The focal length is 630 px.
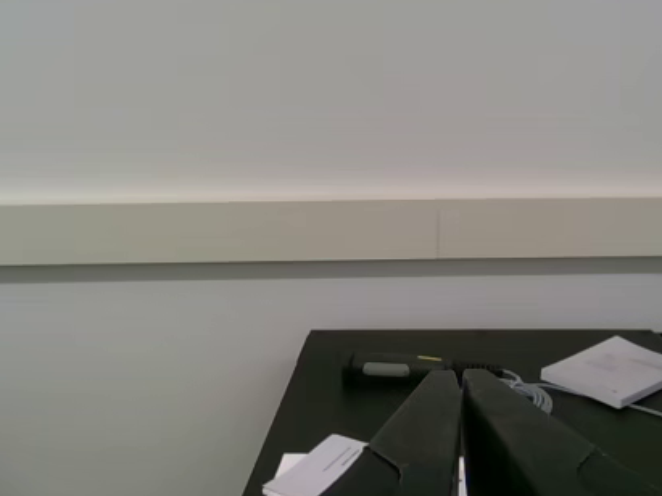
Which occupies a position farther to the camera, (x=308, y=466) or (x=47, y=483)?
(x=47, y=483)

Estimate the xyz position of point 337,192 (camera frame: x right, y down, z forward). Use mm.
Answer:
(13, -98, 1140)

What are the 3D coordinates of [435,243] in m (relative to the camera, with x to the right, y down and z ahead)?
(0.191, -0.007, 1.137)

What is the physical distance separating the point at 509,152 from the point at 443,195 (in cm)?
13.8

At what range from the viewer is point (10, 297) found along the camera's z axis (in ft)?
4.062

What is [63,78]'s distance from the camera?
1125mm

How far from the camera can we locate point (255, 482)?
743 millimetres

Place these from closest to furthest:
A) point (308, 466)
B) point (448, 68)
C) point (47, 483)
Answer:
point (308, 466) < point (448, 68) < point (47, 483)

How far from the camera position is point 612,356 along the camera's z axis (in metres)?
1.024

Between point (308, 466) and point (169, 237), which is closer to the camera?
point (308, 466)

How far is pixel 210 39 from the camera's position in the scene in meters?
1.093

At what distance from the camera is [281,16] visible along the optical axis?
1.075 meters

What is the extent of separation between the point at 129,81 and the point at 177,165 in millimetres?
156

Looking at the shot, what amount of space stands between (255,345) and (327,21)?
602 millimetres

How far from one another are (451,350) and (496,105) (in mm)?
436

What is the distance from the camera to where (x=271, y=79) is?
1.101 metres

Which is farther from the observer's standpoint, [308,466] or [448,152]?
[448,152]

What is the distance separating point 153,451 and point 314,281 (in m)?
0.493

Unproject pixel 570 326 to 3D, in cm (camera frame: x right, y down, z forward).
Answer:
(46.5, 15.1, 117.5)

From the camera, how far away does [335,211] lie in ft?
3.733

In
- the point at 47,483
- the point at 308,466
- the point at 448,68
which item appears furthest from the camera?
the point at 47,483

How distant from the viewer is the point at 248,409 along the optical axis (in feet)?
4.132

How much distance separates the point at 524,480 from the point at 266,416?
1243 millimetres
